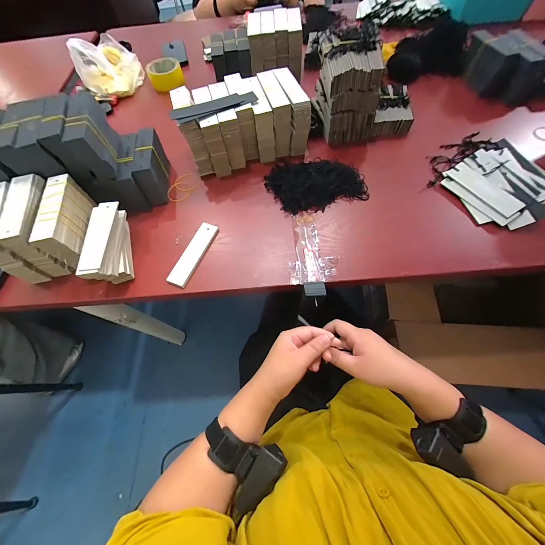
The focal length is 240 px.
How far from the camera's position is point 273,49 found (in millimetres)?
625

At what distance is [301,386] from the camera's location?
50.4 cm

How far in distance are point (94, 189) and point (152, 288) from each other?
21.9 cm

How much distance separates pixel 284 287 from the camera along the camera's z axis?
1.260ft

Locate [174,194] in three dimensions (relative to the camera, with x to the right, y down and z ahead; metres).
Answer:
(-0.205, -0.163, 0.496)

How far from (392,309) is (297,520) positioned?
766mm

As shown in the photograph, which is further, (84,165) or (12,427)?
(12,427)

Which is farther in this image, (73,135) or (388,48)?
(388,48)

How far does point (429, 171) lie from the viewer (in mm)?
499

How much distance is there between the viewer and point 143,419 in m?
1.024

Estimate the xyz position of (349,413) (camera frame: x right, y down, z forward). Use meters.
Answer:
(0.136, 0.248, 0.420)

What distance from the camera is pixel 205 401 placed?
1.091 m

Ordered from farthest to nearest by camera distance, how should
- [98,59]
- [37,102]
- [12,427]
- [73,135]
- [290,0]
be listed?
[12,427] → [290,0] → [98,59] → [37,102] → [73,135]

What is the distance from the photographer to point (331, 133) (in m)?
0.519

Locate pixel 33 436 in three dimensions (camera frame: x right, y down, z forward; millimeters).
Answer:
(-1259, 866, 1252)

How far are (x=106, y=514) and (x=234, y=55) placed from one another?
1.589 m

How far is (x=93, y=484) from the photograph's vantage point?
0.918 meters

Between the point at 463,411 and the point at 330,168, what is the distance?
0.415 meters

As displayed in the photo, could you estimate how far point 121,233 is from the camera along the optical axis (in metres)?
0.409

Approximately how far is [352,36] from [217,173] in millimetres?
361

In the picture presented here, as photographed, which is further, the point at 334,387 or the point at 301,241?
the point at 334,387

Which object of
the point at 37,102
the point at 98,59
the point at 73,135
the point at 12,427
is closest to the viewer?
the point at 73,135

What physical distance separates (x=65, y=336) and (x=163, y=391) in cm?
51.6
